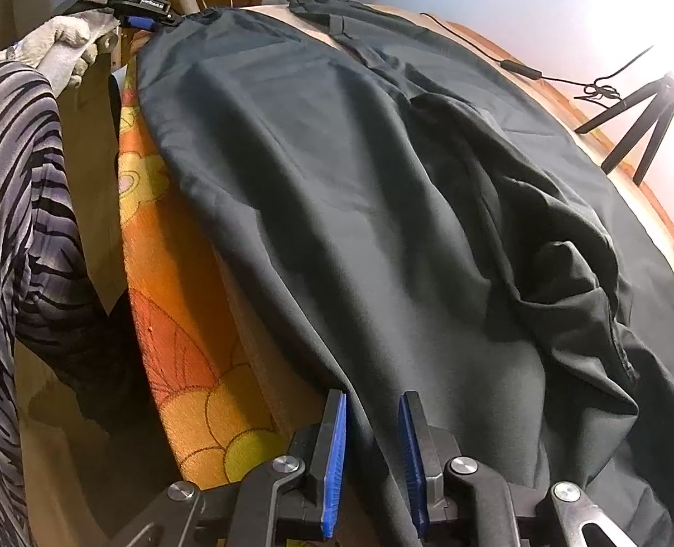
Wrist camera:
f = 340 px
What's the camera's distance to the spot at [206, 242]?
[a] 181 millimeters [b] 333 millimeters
a
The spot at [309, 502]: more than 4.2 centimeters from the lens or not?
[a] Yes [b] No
a
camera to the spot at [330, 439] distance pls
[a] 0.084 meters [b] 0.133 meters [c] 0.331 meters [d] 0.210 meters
a
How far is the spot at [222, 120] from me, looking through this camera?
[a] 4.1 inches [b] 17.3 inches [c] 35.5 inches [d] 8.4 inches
d
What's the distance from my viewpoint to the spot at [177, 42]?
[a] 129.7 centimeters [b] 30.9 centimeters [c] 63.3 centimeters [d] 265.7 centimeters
b
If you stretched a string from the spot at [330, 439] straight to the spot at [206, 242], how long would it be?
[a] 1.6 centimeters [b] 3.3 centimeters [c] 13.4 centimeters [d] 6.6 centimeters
c
